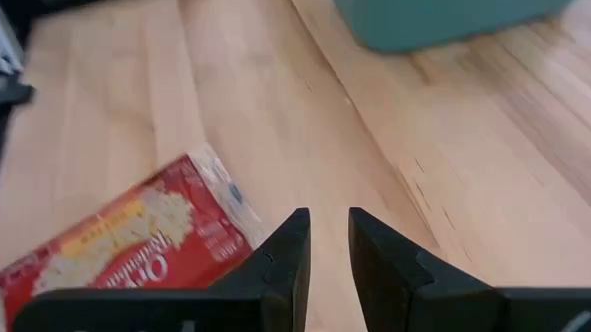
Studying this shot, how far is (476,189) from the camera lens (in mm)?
238

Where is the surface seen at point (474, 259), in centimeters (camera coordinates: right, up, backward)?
(11.9, -6.2, -21.2)

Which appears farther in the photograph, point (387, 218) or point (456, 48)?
point (456, 48)

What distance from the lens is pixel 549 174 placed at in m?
0.237

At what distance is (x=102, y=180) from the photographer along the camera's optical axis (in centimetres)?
28.4

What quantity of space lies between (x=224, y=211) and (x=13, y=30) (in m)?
0.423

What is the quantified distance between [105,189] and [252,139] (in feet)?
0.432

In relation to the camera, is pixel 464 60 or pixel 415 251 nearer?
pixel 415 251

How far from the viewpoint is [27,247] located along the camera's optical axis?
0.257 m

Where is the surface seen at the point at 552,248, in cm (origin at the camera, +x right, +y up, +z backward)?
(17.0, -5.5, -20.9)

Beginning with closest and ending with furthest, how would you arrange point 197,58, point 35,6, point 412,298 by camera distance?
point 412,298, point 197,58, point 35,6

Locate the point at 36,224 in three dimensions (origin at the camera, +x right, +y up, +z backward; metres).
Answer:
(-0.212, -0.048, -0.267)

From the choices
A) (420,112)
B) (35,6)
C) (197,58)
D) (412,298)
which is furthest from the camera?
(35,6)

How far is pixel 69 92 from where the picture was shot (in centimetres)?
35.5

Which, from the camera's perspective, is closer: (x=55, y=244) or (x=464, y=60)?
(x=55, y=244)

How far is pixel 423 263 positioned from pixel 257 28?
0.367 meters

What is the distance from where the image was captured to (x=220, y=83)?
334mm

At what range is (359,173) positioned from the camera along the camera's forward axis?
25.7 centimetres

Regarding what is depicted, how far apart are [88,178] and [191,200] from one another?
0.372ft

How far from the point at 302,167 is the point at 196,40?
22.2cm

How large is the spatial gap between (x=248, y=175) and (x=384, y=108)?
0.135 meters

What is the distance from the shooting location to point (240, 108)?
0.312 m

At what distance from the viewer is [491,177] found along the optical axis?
0.794 feet
